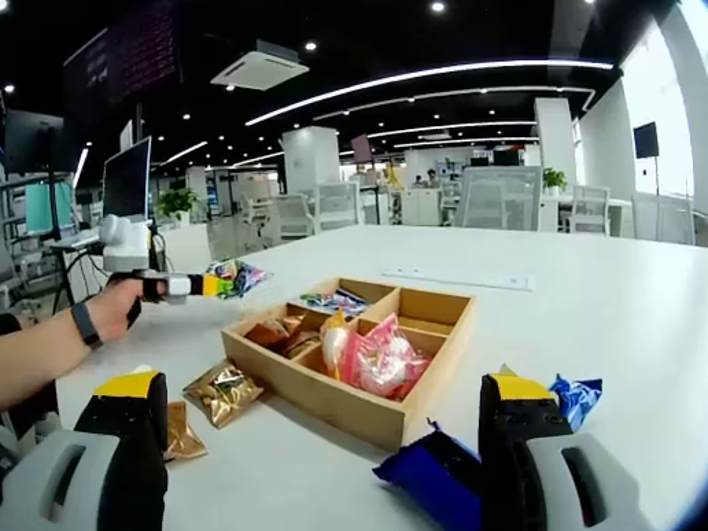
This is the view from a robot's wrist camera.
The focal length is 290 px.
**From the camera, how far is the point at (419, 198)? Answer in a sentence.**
The point at (419, 198) lies at roughly 5.44 m from the camera.

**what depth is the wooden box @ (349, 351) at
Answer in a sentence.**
In camera coordinates, the wooden box @ (349, 351) has a depth of 0.21 m.

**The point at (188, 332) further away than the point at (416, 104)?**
no

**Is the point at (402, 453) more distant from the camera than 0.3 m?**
no

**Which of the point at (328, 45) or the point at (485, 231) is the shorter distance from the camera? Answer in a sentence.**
Between the point at (328, 45) and the point at (485, 231), the one more in the foreground is the point at (485, 231).

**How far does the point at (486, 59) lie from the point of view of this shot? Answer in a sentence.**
Relative to the camera, the point at (486, 59) sits at a depth of 2.90 m.

